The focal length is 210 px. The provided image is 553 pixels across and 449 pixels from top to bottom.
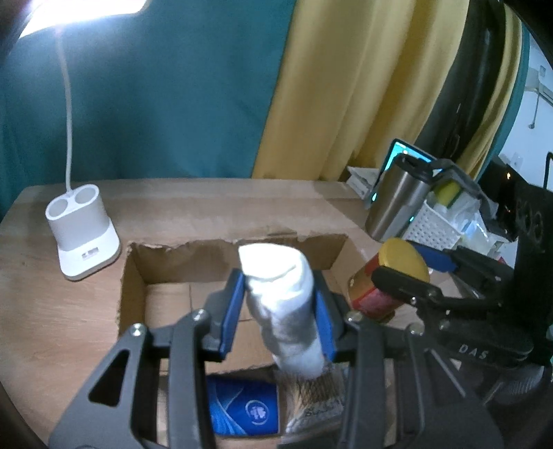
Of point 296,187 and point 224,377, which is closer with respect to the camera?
point 224,377

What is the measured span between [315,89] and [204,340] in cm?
38.9

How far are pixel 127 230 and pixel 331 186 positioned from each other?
44.5cm

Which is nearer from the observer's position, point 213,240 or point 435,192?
point 213,240

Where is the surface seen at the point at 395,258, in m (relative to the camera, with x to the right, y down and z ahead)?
(0.094, 0.028, 0.144)

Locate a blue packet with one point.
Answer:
(242, 408)

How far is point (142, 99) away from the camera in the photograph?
0.25m

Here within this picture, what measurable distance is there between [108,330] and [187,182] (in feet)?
1.00

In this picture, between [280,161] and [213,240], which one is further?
[280,161]

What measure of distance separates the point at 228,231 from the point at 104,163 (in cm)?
28.9

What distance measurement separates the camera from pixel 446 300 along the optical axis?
8.9 centimetres

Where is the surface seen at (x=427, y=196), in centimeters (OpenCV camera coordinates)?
(27.2, -4.8, 30.5)

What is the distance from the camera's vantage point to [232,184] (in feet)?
1.36

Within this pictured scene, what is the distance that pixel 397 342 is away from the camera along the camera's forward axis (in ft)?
0.20

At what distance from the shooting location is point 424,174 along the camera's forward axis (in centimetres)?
27.6

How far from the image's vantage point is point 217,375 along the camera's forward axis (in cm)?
15.0

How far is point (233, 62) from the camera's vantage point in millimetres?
256

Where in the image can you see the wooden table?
(52,328)

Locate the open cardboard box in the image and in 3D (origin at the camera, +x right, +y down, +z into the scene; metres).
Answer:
[133, 276], at (-0.138, 0.053, 0.168)

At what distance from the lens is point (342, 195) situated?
1.580 feet
